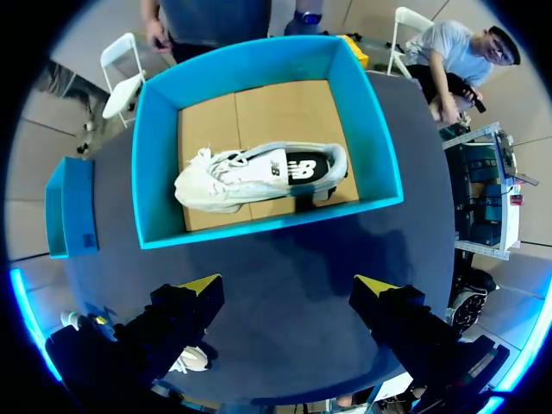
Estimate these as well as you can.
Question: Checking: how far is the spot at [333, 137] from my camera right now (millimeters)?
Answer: The camera is 336 millimeters from the spot at [333, 137].

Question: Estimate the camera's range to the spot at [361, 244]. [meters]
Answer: Around 0.344 meters.

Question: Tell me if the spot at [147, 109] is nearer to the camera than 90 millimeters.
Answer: No

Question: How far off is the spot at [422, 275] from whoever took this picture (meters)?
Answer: Around 0.351 meters.

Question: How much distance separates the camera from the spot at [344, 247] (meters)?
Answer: I'd estimate 0.344 meters.

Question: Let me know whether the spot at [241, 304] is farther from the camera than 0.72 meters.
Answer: No

